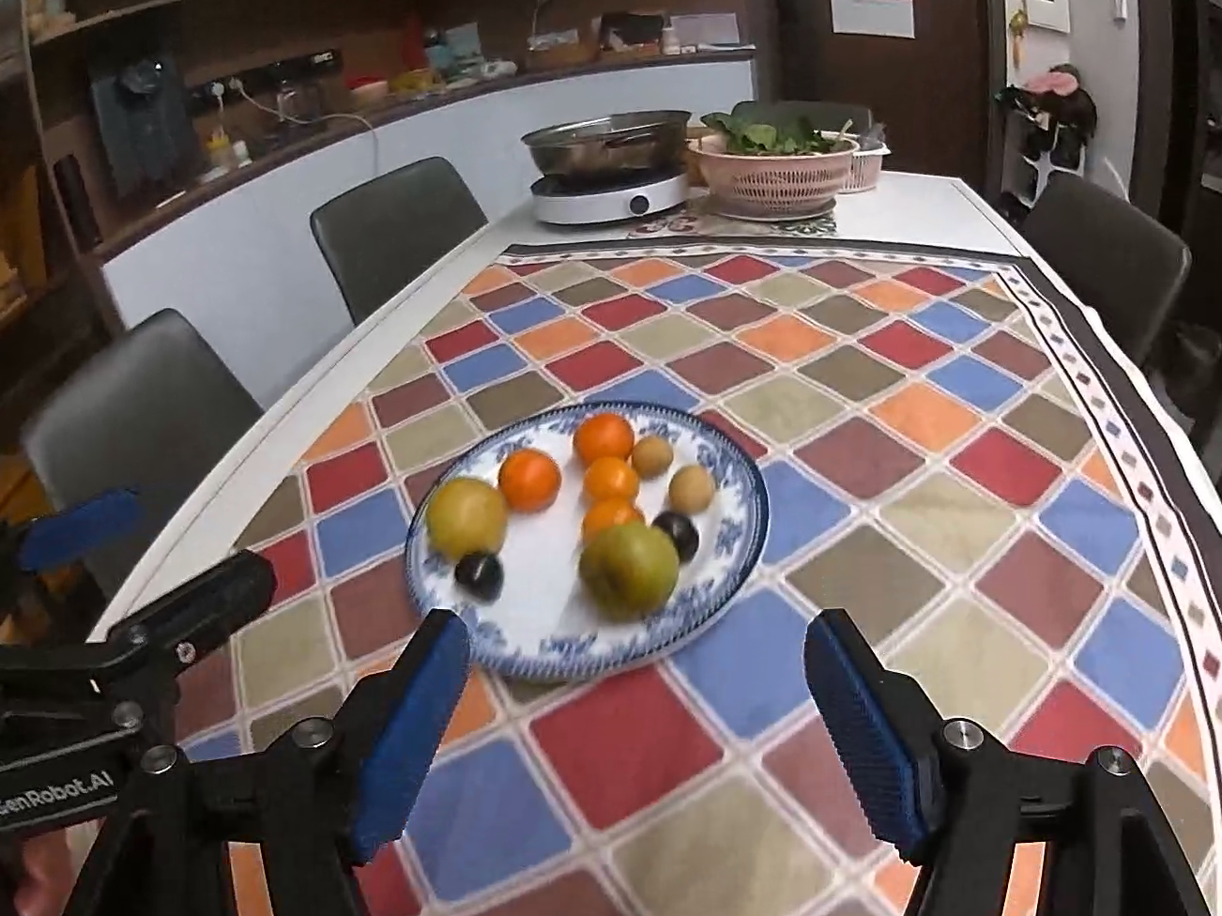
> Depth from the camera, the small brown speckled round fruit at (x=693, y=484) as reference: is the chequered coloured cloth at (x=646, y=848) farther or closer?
closer
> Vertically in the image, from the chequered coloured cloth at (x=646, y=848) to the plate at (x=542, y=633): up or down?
up
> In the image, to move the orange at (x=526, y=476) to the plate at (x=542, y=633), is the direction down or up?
down
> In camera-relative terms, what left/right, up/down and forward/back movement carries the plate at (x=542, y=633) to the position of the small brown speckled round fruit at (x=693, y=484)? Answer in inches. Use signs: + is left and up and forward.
-3.2, 2.9, 2.1
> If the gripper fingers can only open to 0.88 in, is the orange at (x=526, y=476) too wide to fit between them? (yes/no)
yes
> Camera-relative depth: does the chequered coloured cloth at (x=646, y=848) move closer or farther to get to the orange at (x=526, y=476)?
farther
